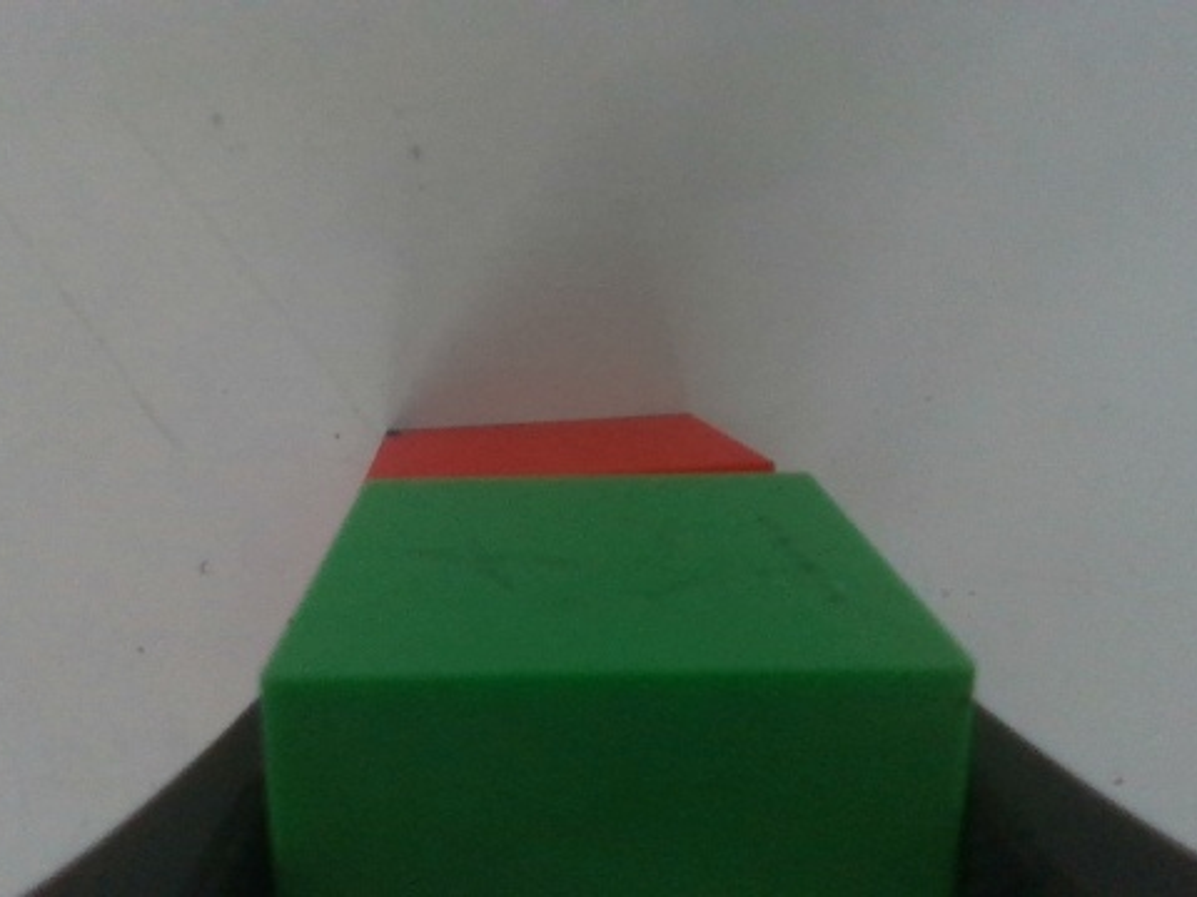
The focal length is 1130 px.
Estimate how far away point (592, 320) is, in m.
0.175
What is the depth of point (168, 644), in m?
0.179
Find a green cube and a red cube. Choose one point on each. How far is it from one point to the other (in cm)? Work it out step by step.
Green cube: at (619, 673), depth ≈ 7.9 cm
Red cube: at (564, 447), depth ≈ 16.7 cm
Gap in the image plane ≈ 1.7 cm
Depth gap = 16.7 − 7.9 = 8.8 cm
Distance = √(gap in the image plane² + depth gap²) = √(1.7² + 8.8²) = 9.0 cm
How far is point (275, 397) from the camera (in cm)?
17.4
